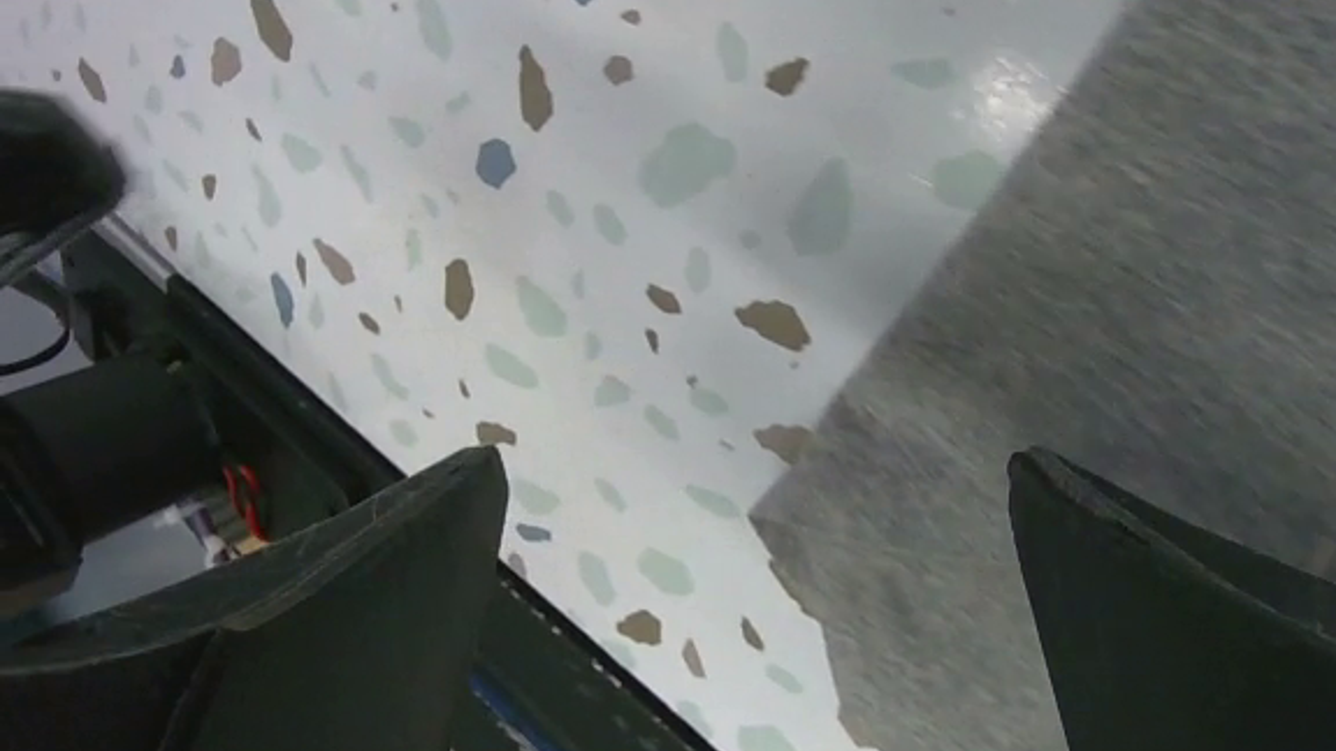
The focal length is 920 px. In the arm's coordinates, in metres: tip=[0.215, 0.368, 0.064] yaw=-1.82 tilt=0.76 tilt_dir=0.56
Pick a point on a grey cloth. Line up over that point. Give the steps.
Grey cloth: at (1214, 295)
Spot straight below the gripper: (897, 362)
Offset right in the image ≈ 0.057 m
Offset up in the image ≈ 0.025 m
Image right, in the arm's axes = (cos(yaw), sin(yaw)) = (cos(-1.82), sin(-1.82)) = (-0.247, -0.969)
Image up, in the arm's axes = (-sin(yaw), cos(yaw)) = (0.969, -0.247)
Move = offset right * image right + offset up * image up = 0.057 * (-0.247, -0.969) + 0.025 * (0.969, -0.247) = (0.010, -0.061) m
New position = tip + move = (0.215, 0.368) + (0.010, -0.061) = (0.225, 0.307) m
Length of the move = sqrt(0.010^2 + (-0.061)^2) = 0.062 m
Lined up before moving (within 0.02 m)? 0.062 >= 0.02, so no
